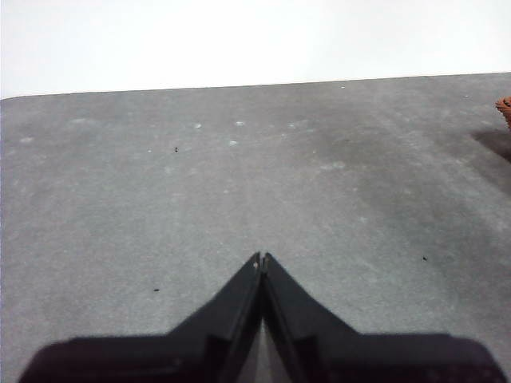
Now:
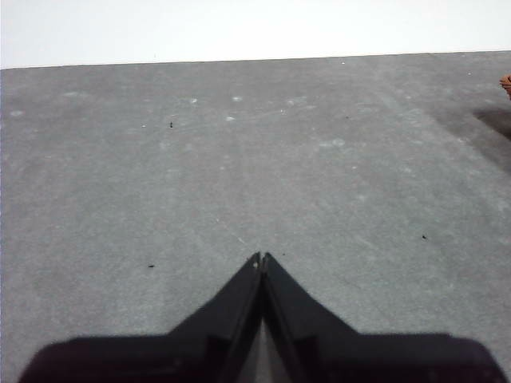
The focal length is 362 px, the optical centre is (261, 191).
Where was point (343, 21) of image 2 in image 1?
[342, 48]
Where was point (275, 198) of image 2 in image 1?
[278, 220]
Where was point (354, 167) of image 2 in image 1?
[354, 190]
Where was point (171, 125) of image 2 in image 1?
[176, 150]
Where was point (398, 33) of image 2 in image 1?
[396, 57]
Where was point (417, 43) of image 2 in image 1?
[415, 67]
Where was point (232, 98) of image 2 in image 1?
[235, 123]
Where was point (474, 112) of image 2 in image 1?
[472, 133]
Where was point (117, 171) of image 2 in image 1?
[124, 196]
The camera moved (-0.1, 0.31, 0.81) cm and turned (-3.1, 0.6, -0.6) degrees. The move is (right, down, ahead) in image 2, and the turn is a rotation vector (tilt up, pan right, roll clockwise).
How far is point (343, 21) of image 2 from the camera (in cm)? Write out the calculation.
Match in image 1: (342, 48)
Lens distortion: small
Without the rotation = (342, 48) rotated by (3.1, -0.6, 0.6) degrees = (341, 26)
Shift in y = 26 - 21 = 5 px, too small to triangulate
Depth ≈ 66.9 cm
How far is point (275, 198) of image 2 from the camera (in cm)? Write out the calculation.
Match in image 1: (278, 220)
Lens distortion: small
Without the rotation = (278, 220) rotated by (3.1, -0.6, 0.6) degrees = (274, 201)
Shift in y = 201 - 198 = 3 px, too small to triangulate
Depth ≈ 33.6 cm
